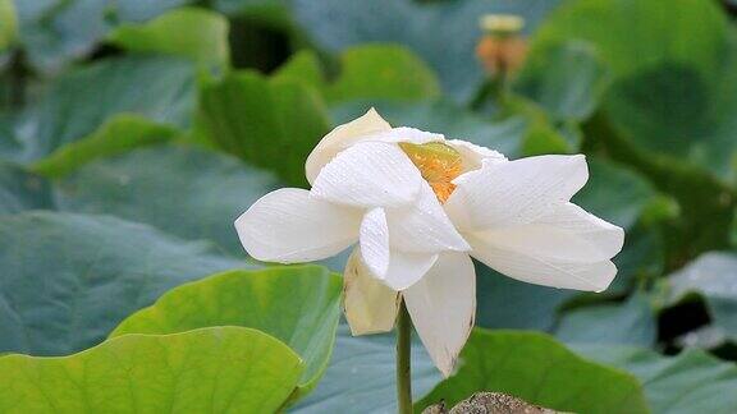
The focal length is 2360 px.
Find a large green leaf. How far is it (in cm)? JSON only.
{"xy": [259, 309], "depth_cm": 141.5}
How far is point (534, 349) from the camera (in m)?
1.549
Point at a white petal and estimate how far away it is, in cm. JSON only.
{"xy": [543, 267], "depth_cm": 118.7}
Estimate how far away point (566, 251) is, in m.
1.185
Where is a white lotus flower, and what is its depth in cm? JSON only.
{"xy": [431, 225], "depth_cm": 115.2}
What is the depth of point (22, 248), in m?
1.560
